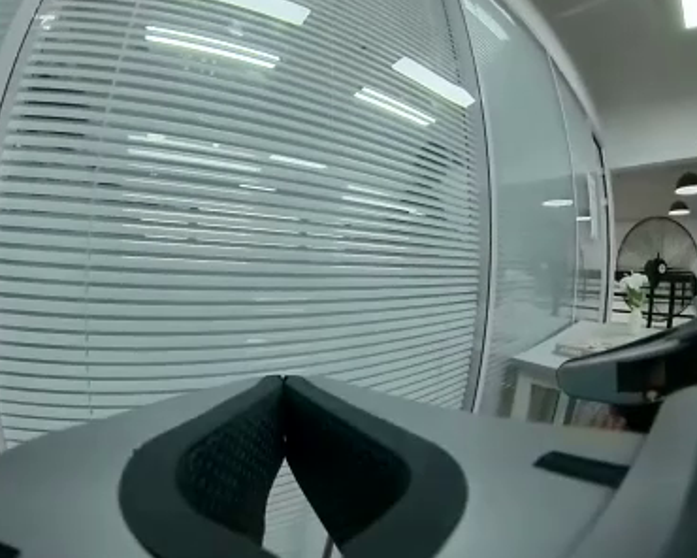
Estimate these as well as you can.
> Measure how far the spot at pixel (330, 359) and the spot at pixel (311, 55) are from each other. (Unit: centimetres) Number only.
50.2
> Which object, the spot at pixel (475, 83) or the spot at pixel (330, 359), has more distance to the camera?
spot at pixel (475, 83)
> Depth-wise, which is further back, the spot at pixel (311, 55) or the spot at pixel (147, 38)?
spot at pixel (311, 55)
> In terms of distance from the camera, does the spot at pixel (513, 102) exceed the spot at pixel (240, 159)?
Yes.
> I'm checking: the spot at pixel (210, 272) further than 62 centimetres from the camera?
No.
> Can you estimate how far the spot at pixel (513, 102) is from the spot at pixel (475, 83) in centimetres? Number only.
22.6
